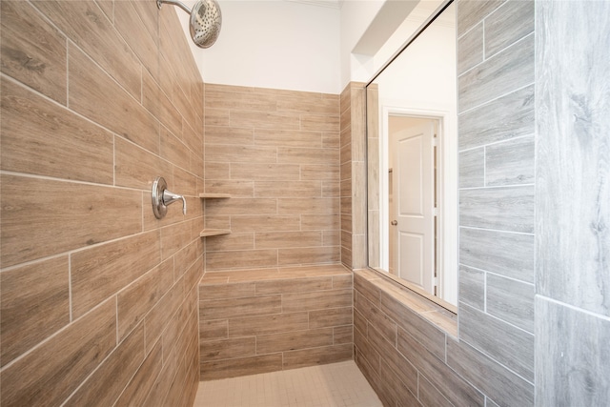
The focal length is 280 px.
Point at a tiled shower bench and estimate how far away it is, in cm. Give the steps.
Location: (274, 319)
Edges: (199, 331), (352, 308)
Size in pixels = sqrt((352 - 199)^2 + (331 - 308)^2) = 155 px
Actual size: about 106.1 cm
Depth = focal length * actual size / size in pixels = 280 * 106.1 / 155 = 191.7 cm
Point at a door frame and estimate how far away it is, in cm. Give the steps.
Location: (441, 193)
Edges: (416, 109), (443, 299)
Size in pixels = sqrt((443 - 416)^2 + (299 - 109)^2) = 192 px
Actual size: about 161.0 cm
Depth = focal length * actual size / size in pixels = 280 * 161.0 / 192 = 234.8 cm
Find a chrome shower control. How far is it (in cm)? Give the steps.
Location: (164, 198)
Edges: (154, 179), (183, 213)
Size in pixels = sqrt((183 - 154)^2 + (213 - 179)^2) = 45 px
Actual size: about 18.7 cm
Depth = focal length * actual size / size in pixels = 280 * 18.7 / 45 = 116.4 cm
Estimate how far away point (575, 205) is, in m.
0.60
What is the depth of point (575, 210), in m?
0.60
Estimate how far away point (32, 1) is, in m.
0.66
